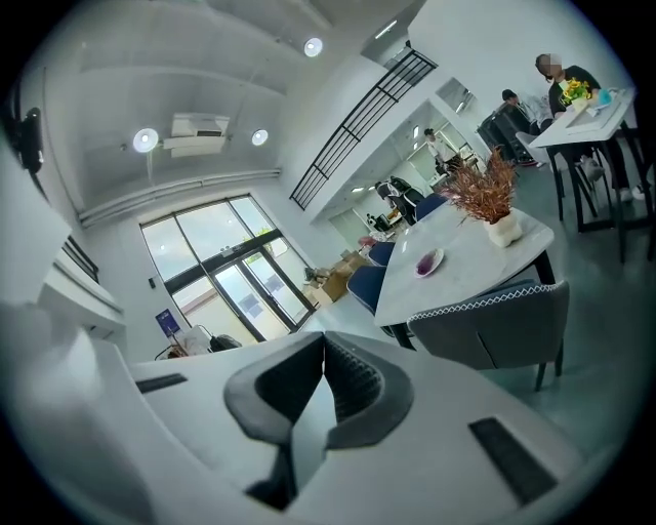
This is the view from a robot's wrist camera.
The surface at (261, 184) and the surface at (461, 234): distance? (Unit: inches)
~230.4 inches
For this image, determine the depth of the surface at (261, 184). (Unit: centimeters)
~495.2 centimeters
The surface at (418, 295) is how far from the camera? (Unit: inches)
~18.4 inches
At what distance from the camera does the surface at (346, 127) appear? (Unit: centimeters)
~360.8 centimeters
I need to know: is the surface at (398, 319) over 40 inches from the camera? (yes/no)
no
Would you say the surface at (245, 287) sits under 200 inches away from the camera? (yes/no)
yes
